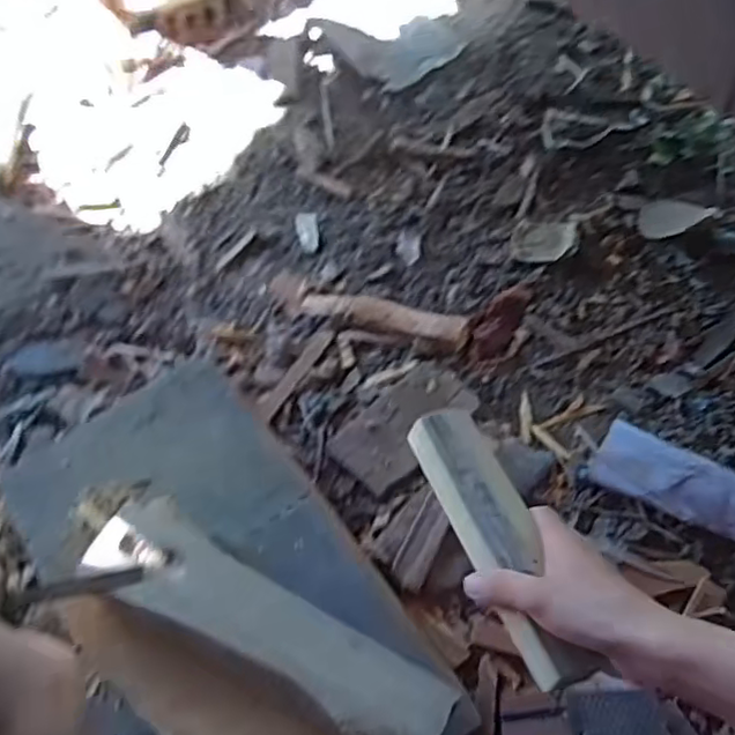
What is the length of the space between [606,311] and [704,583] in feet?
1.203

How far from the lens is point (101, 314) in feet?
3.232

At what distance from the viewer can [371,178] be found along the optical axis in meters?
1.063

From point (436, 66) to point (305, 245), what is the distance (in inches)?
16.78

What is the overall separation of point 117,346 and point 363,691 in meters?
0.638

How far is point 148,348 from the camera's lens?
96.5cm

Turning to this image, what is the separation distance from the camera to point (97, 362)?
0.956 meters

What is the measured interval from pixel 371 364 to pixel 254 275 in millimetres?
228

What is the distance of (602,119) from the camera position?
3.440 ft

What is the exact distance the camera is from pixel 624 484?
73.3 cm

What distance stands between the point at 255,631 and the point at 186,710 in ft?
0.269

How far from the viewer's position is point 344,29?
3.951ft

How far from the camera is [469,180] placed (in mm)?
1042

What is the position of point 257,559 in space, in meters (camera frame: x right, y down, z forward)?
(-0.089, 0.169, 0.640)

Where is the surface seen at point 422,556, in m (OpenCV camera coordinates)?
(0.060, 0.194, 0.715)

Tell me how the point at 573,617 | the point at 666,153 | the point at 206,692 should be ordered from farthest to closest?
1. the point at 666,153
2. the point at 206,692
3. the point at 573,617

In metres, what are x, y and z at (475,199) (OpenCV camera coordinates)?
(0.162, -0.239, 1.021)

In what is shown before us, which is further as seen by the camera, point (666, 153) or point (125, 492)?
point (666, 153)

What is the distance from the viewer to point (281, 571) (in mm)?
634

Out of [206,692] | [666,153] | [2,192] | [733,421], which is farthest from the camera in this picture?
[2,192]

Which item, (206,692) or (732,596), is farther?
(732,596)

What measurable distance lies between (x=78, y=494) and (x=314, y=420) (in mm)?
251

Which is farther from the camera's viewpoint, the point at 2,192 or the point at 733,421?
the point at 2,192
